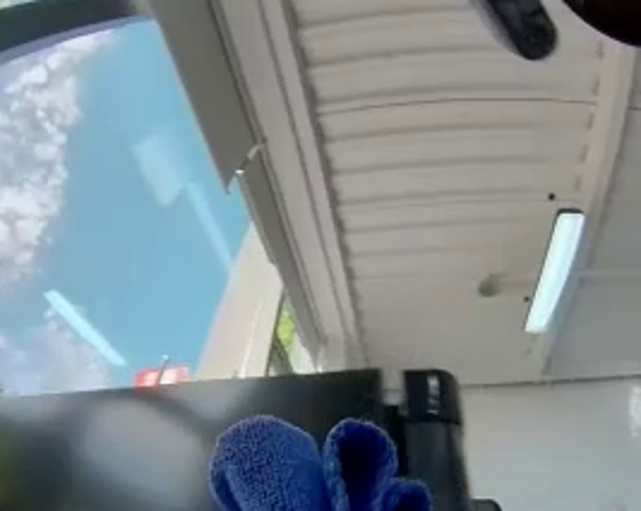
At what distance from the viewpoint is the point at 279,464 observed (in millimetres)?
75

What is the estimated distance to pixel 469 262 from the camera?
9.865 feet

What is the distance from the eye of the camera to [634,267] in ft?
9.041

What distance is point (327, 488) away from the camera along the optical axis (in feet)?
0.238

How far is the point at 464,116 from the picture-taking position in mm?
2373

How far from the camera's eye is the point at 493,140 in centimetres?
242.9

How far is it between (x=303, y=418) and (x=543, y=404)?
4196 millimetres

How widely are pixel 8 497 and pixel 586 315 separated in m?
4.151

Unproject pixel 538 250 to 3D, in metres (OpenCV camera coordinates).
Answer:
(1.801, -0.138, 2.846)

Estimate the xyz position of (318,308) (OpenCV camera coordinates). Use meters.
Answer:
(-0.022, 0.427, 3.001)

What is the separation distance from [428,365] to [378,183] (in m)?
2.148

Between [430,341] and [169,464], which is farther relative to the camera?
[430,341]

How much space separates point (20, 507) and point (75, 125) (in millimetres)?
1193

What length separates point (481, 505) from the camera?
73.47 inches

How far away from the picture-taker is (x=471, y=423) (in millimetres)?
3265

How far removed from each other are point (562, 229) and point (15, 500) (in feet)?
9.321

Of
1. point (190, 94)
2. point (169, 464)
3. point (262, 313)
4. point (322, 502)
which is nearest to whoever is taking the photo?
point (322, 502)

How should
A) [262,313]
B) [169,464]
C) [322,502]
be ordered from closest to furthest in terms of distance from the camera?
[322,502]
[169,464]
[262,313]

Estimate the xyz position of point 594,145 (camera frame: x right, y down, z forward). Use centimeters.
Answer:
(181.2, -88.8, 224.9)

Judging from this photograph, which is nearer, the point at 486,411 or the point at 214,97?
the point at 214,97

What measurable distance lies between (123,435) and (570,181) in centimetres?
309.2

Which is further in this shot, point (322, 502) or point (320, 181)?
point (320, 181)

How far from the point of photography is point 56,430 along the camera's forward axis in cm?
18.8
